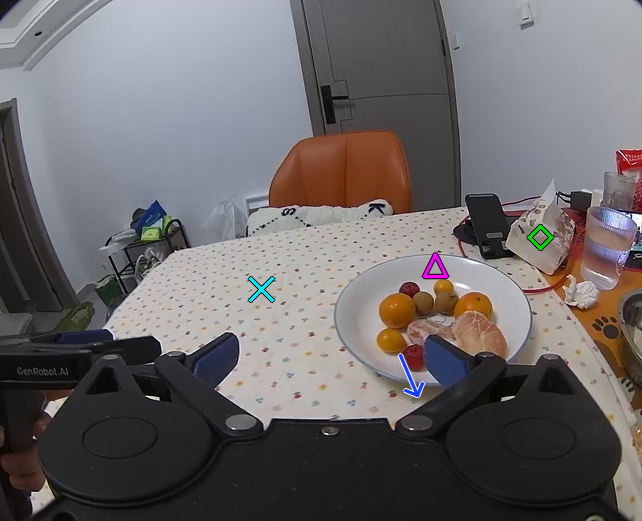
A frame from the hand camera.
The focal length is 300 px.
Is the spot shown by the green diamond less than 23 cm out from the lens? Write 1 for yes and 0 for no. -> 0
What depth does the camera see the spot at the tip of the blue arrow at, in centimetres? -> 23.9 cm
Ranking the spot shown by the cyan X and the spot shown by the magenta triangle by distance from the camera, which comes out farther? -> The spot shown by the cyan X
